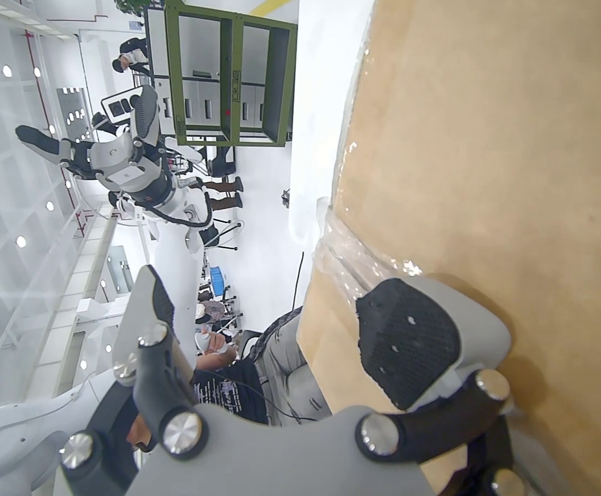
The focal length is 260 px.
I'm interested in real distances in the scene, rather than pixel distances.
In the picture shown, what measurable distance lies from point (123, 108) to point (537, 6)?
1.403 ft

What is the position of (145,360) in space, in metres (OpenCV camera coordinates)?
(-0.046, 0.034, 0.073)

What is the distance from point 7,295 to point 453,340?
560.2 cm

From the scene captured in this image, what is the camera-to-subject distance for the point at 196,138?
1535mm

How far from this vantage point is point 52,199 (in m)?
4.743

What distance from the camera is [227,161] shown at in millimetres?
3319

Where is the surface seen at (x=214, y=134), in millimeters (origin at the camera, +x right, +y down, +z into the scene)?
(-557, -704, 1622)

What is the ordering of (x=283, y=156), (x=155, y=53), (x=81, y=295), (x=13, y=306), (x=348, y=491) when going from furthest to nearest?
(x=81, y=295)
(x=13, y=306)
(x=283, y=156)
(x=155, y=53)
(x=348, y=491)

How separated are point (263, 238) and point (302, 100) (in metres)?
2.211

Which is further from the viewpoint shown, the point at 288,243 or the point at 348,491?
the point at 288,243

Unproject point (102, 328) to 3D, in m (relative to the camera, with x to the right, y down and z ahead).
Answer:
(-3.630, 1.476, 4.451)

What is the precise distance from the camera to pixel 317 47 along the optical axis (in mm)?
386

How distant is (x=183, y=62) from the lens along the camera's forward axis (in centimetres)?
135.0

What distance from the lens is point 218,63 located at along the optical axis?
142.0 cm

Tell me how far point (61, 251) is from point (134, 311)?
6.419m

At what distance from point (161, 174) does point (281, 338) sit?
2.567ft

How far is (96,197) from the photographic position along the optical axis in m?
5.152

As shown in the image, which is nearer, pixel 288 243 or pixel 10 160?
pixel 288 243

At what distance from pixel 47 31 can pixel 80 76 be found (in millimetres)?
952

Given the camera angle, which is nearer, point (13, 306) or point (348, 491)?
point (348, 491)

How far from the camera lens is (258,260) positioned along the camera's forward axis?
2827 mm

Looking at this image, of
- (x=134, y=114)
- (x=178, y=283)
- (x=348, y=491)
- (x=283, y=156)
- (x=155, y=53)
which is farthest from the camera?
(x=283, y=156)

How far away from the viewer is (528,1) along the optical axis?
0.177ft
